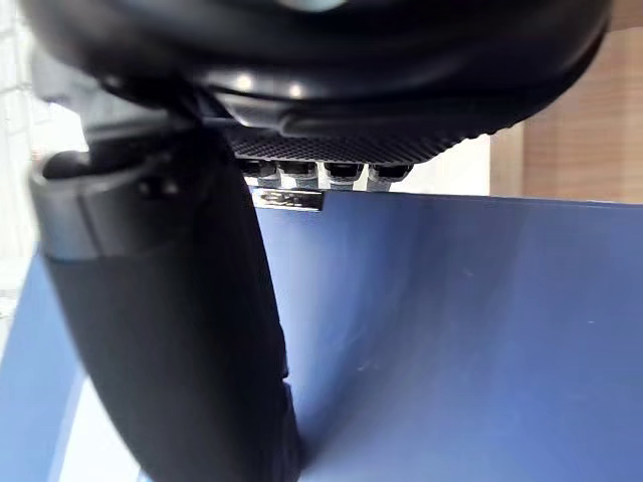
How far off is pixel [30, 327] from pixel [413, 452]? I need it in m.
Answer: Close to 0.18 meters.
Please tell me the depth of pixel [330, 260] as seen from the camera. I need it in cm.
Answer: Looks like 11 centimeters.
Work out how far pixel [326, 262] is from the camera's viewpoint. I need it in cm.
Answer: Around 11 centimeters.
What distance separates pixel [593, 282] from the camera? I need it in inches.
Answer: 3 inches, roughly.
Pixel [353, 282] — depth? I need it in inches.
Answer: Roughly 4 inches.
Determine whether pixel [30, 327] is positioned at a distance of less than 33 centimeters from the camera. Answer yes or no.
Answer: Yes.
